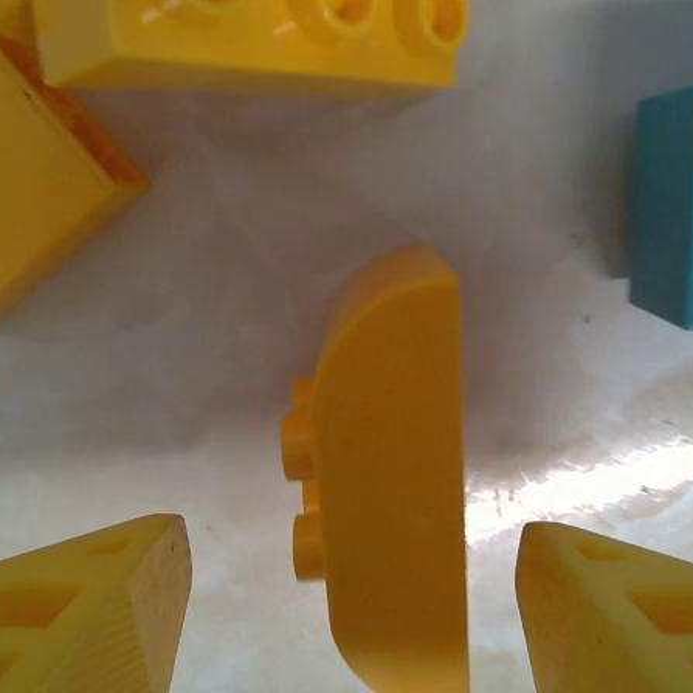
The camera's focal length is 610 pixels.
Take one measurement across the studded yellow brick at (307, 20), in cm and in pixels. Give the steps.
Physical span ≈ 4.9 cm
Edge pixels: (36, 20), (468, 20)
Span in the image = 468 − 36 = 432 px
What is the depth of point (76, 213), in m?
0.086
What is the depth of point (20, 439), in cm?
11.1
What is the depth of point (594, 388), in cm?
10.7
